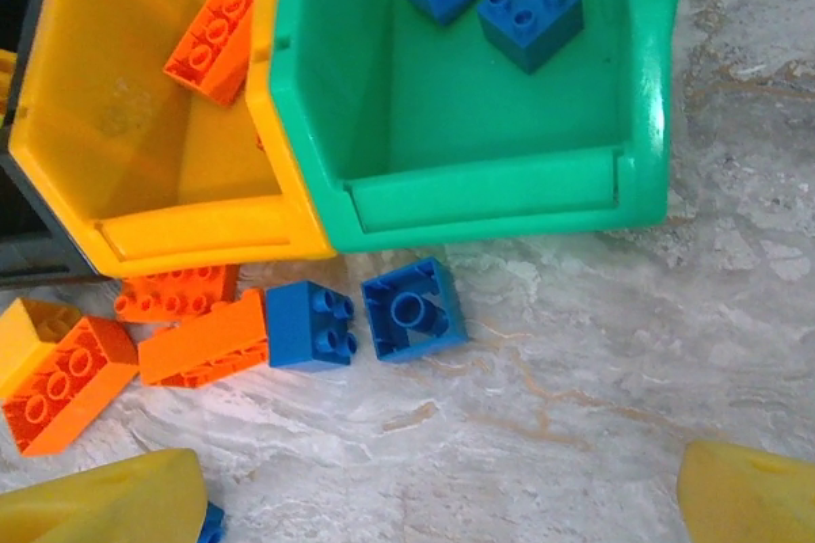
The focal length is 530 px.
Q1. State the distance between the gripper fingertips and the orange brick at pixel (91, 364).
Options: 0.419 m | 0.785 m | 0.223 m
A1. 0.223 m

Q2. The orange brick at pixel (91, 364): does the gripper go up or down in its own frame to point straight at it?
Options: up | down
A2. down

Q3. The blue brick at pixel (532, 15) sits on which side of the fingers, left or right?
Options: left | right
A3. right

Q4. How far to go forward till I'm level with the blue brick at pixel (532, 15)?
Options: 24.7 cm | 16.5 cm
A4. 16.5 cm

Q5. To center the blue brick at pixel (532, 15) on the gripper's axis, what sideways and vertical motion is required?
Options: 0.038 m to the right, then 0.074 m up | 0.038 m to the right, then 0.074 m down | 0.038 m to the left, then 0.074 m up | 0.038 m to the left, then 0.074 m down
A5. 0.038 m to the right, then 0.074 m up

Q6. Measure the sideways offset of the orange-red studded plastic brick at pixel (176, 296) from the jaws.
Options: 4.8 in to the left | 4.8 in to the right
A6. 4.8 in to the left

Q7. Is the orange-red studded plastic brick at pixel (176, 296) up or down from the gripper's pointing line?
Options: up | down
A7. down

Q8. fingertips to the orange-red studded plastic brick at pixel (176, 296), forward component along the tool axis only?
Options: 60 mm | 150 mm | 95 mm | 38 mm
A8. 150 mm

